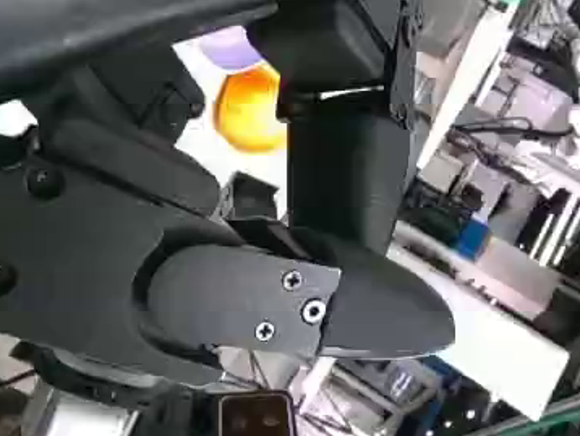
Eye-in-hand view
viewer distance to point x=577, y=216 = 502 cm
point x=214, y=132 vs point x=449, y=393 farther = Point x=449, y=393
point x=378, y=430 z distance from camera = 531 cm
